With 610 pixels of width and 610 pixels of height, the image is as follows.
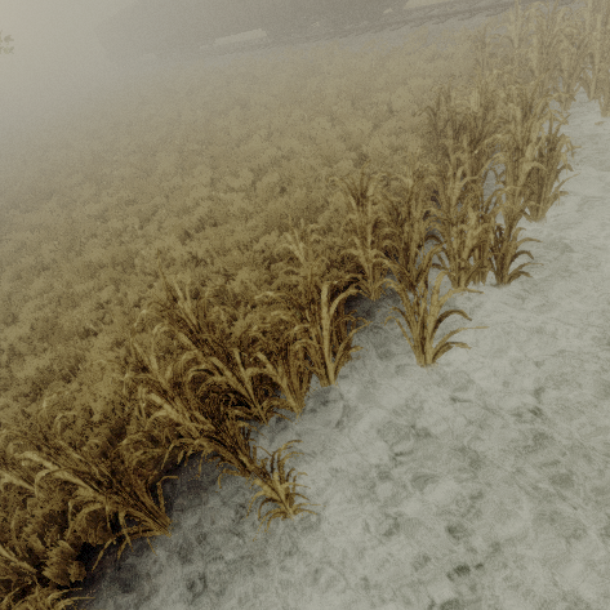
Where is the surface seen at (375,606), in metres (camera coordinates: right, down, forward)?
(0.59, 2.60, 3.74)

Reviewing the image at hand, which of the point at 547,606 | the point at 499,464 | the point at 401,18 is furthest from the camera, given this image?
the point at 401,18

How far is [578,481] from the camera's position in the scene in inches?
162

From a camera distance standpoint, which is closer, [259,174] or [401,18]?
[259,174]

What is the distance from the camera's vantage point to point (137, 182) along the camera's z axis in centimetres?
1163

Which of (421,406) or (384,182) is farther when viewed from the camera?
(384,182)

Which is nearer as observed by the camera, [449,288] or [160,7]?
[449,288]

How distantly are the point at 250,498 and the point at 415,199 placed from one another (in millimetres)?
5083

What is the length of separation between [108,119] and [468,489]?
2639cm

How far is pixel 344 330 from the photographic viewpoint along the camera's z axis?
5.18 metres

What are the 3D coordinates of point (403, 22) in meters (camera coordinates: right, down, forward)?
(3.82, -11.23, 16.37)

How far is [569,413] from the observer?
15.0ft

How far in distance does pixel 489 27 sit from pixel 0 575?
16426 millimetres

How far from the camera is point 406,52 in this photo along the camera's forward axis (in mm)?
14454

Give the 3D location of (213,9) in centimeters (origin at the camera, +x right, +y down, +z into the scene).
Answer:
(-561, -1797, 2400)

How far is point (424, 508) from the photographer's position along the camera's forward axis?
4.23m

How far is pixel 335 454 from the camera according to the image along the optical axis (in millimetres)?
4762

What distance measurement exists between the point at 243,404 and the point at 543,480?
332 centimetres

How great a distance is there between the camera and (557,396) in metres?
4.73

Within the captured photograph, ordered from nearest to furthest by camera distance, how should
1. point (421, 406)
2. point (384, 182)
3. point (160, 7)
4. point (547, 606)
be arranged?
point (547, 606)
point (421, 406)
point (384, 182)
point (160, 7)

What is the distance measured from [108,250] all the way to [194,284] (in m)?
2.85

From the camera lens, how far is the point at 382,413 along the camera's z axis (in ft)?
16.4
